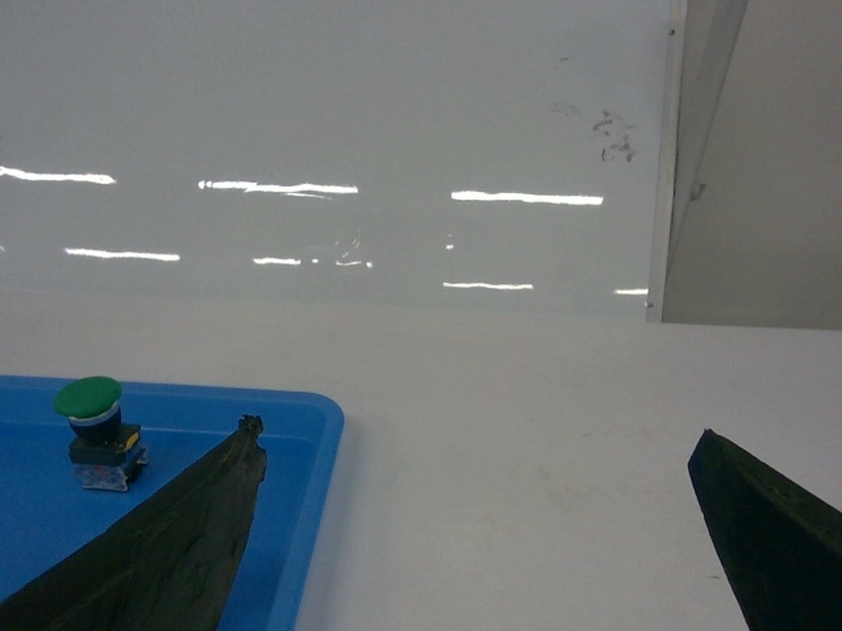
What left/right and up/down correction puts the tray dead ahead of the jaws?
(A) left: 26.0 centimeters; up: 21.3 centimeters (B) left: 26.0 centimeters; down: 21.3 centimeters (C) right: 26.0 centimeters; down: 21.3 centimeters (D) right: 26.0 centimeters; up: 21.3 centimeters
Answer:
B
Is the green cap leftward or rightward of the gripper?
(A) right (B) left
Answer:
B
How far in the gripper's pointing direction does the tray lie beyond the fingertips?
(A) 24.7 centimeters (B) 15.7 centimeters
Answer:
B
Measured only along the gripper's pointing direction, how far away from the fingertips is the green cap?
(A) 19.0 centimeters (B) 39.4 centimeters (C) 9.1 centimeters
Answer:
A
